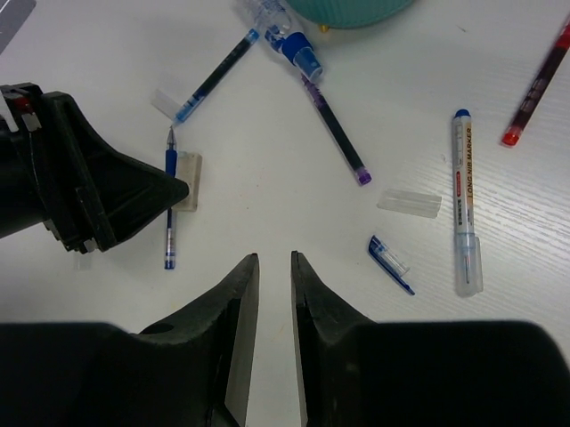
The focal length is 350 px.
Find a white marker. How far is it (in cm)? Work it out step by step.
Location: (465, 205)
Edge pixels: (462, 109), (469, 295)
Size in the image = √((469 - 462)² + (295 - 109)²) = 186 px
True size ≈ 13.4 cm
Depth = focal length × true size / size in the image = 350 × 13.4 / 186 = 25.2 cm
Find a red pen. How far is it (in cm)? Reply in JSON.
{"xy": [539, 84], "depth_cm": 24.5}
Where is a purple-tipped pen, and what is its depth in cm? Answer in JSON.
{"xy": [334, 129], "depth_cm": 28.6}
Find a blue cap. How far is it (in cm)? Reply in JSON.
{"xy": [390, 262], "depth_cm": 26.0}
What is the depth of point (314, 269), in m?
0.122
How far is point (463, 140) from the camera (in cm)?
25.3
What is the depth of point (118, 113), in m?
0.371
